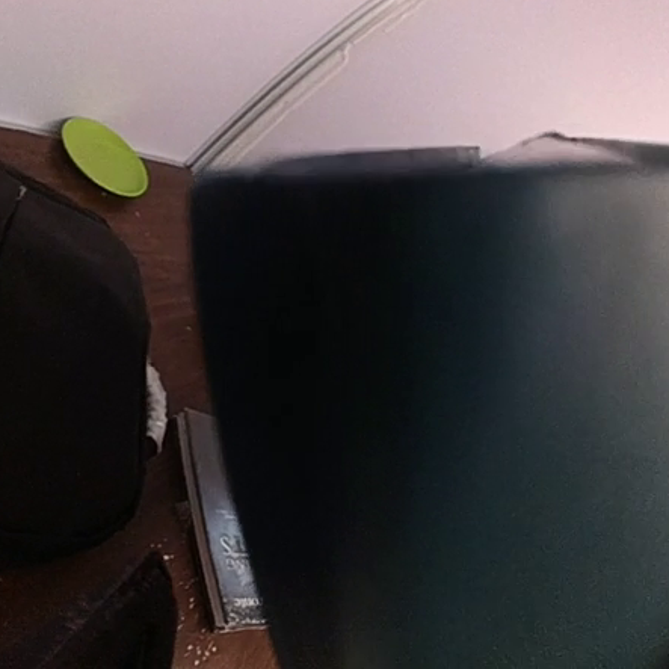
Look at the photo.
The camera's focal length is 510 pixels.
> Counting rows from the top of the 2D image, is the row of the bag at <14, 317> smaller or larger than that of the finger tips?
smaller
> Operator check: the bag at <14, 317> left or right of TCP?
left
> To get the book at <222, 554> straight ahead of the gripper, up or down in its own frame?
down
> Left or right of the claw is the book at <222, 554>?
left
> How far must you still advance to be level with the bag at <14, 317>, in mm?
145 mm
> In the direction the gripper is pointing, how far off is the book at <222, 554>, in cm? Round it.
21 cm
